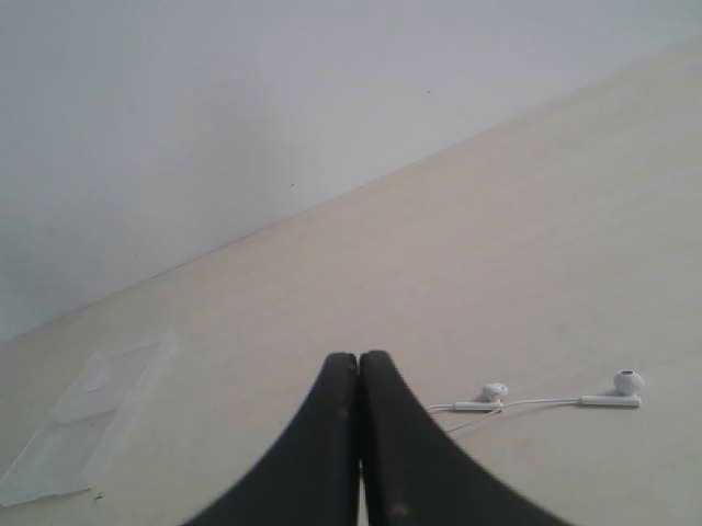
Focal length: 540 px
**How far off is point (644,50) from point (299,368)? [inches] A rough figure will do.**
22in

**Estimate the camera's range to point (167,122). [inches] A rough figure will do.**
26in

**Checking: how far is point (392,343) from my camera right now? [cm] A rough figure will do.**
43cm

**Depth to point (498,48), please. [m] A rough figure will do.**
0.63m

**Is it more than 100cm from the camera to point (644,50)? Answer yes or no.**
no

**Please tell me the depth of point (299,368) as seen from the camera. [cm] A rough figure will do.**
46cm

